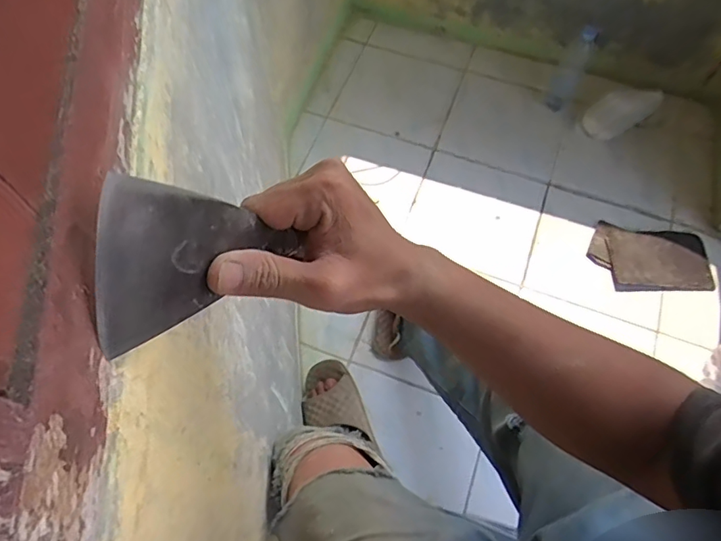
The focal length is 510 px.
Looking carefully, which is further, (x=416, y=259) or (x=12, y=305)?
(x=416, y=259)

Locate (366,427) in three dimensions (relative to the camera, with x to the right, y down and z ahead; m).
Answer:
(0.012, 0.301, 0.976)

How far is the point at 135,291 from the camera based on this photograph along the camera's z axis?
0.197 metres

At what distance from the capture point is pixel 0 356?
5.62 inches

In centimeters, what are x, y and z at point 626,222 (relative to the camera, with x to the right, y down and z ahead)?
(70.1, -12.6, 134.0)

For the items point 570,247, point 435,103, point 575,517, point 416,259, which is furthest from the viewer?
point 435,103

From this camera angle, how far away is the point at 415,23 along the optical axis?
1.565 m

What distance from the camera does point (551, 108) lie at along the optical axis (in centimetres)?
135.6

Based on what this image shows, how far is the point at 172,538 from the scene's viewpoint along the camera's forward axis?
245 millimetres

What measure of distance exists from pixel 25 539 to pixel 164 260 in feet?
0.341

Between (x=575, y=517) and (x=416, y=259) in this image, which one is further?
(x=575, y=517)

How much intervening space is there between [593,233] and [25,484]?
1.299m

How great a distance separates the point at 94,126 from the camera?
21.2 centimetres

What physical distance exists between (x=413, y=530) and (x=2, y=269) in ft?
1.405

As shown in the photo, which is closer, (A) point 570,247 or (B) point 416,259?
(B) point 416,259

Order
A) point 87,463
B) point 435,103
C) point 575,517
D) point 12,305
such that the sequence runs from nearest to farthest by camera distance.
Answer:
point 12,305
point 87,463
point 575,517
point 435,103

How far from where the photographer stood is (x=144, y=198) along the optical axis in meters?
0.191

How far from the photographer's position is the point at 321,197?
253mm

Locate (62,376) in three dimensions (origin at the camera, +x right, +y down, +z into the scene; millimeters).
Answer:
(-96, 34, 163)

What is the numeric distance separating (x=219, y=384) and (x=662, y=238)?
4.282 feet

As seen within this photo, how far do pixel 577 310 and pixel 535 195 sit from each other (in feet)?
1.021

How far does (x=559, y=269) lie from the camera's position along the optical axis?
48.42 inches

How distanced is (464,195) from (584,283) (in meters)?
0.357
